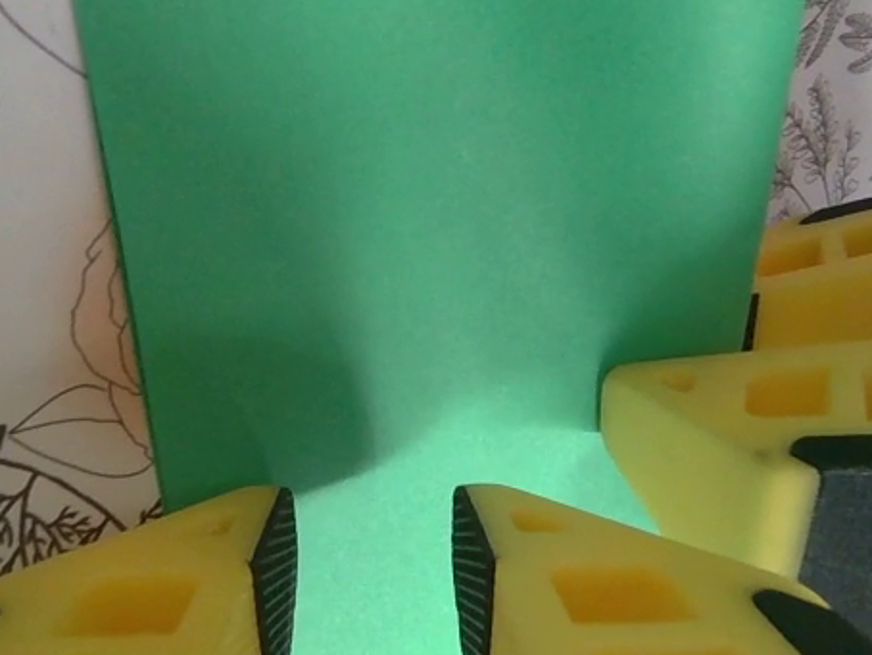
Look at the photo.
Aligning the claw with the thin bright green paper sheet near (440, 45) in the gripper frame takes 8 millimeters right and 54 millimeters up.
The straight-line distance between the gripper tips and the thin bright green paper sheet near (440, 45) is 59 millimeters.
